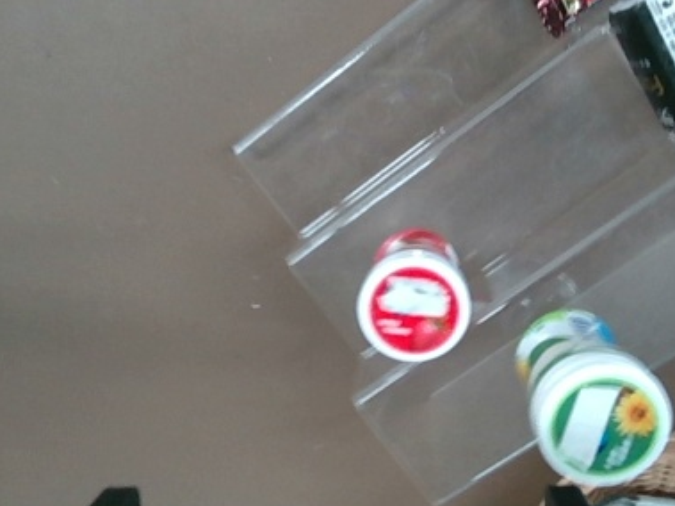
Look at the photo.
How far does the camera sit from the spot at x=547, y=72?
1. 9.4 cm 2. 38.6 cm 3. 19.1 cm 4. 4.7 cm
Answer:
2. 38.6 cm
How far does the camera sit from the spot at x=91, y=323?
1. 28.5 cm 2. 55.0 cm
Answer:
2. 55.0 cm
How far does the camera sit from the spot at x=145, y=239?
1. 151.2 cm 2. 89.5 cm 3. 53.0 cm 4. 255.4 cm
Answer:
3. 53.0 cm
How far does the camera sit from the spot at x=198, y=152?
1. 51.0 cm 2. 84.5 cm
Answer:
1. 51.0 cm
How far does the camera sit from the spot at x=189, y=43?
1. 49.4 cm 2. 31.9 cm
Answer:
1. 49.4 cm
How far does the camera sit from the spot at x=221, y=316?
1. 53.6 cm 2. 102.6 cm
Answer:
1. 53.6 cm
